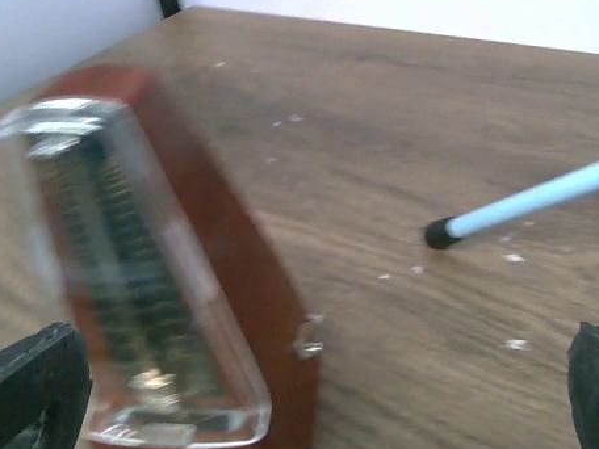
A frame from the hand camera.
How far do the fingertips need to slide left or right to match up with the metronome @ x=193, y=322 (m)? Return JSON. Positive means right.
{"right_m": -0.047}
